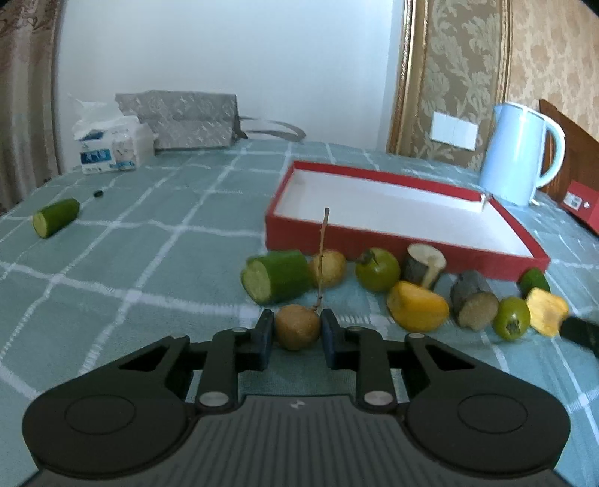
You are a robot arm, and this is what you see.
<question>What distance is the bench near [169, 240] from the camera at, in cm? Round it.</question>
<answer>roughly 25 centimeters</answer>
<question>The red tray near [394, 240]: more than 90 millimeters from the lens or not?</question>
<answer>yes</answer>
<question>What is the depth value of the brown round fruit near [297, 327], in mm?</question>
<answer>roughly 143 millimeters</answer>
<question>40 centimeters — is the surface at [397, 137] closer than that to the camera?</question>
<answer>no</answer>
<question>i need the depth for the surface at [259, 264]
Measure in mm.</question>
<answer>roughly 180 millimeters</answer>
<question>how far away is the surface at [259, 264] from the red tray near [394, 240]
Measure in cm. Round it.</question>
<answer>roughly 12 centimeters</answer>
